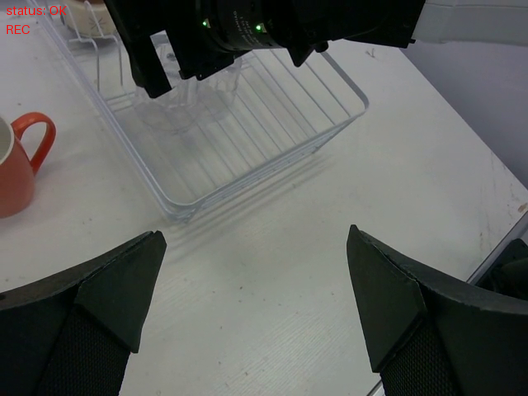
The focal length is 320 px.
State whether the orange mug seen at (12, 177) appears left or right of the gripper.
The lateral correction needed for the orange mug seen at (12, 177) is to the left.
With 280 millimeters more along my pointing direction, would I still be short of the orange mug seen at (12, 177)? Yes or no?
No.
